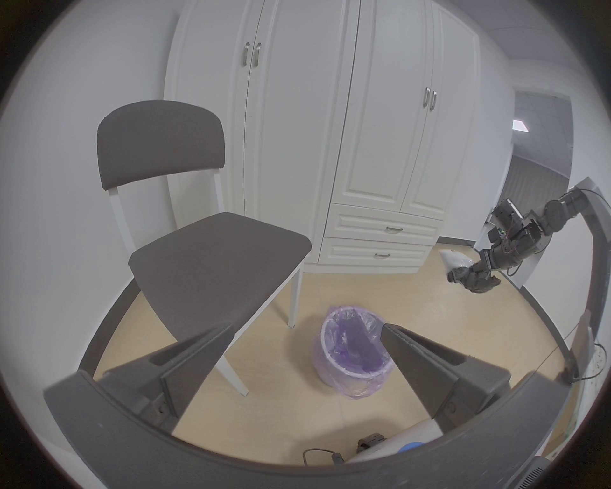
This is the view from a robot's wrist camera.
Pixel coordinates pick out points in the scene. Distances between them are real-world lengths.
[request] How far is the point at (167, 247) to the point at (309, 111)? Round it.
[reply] 68 centimeters.
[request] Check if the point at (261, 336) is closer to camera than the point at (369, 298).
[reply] Yes.
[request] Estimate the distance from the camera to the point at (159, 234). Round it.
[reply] 82 centimeters.
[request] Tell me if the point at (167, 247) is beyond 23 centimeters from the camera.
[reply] Yes.
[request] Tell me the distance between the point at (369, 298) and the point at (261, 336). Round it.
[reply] 61 centimeters.
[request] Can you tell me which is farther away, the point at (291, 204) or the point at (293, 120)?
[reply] The point at (291, 204).
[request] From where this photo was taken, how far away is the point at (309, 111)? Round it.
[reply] 54 centimeters.
